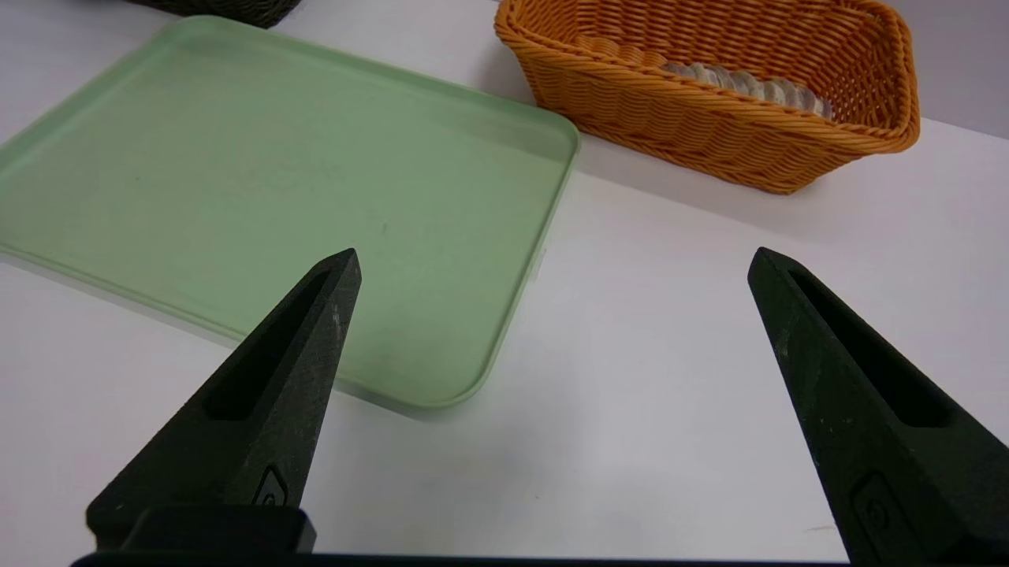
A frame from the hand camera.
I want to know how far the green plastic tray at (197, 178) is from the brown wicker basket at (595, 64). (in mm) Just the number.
291

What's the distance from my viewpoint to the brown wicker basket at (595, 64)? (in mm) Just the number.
336

